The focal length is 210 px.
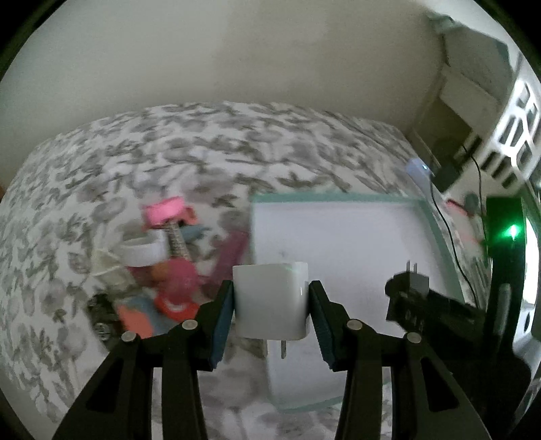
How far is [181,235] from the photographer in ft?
0.73

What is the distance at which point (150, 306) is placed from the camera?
0.18 metres

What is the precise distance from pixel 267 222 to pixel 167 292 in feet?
0.48

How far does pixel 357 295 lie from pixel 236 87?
0.52 meters

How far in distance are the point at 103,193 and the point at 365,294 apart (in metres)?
0.41

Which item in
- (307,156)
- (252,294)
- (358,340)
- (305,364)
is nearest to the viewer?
(358,340)

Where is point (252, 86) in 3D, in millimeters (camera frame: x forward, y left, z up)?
(431, 43, 369)

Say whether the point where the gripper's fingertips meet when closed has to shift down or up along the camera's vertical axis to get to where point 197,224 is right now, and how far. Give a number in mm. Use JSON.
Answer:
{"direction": "up", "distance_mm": 45}

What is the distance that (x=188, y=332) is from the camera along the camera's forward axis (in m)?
0.07

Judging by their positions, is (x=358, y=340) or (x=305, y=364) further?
(x=305, y=364)

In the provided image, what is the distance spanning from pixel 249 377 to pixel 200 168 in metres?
0.27

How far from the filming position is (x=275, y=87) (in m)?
0.44

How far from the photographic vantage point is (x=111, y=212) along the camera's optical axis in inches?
9.51

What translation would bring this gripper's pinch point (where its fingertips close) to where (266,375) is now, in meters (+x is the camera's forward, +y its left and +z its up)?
(0.042, 0.002, -0.107)

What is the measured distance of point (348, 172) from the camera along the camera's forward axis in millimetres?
331

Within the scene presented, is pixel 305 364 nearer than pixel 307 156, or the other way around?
pixel 305 364

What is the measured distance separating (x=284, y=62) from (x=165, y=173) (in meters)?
0.39

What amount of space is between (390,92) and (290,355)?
0.67m

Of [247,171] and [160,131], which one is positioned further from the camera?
[160,131]

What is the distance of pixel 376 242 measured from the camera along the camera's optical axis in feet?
0.86

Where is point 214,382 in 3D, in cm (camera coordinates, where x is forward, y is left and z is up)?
(16.2, 5.4, -14.8)

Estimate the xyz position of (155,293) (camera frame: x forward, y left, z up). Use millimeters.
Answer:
(185, 118, -63)

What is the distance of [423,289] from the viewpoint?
155mm

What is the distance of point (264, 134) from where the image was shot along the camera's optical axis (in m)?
0.36

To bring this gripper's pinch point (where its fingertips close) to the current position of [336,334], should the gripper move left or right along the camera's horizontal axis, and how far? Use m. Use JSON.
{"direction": "right", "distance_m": 0.027}

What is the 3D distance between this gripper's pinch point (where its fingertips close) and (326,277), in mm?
120

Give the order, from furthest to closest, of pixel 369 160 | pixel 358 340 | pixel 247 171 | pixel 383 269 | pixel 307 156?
pixel 369 160 → pixel 307 156 → pixel 247 171 → pixel 383 269 → pixel 358 340
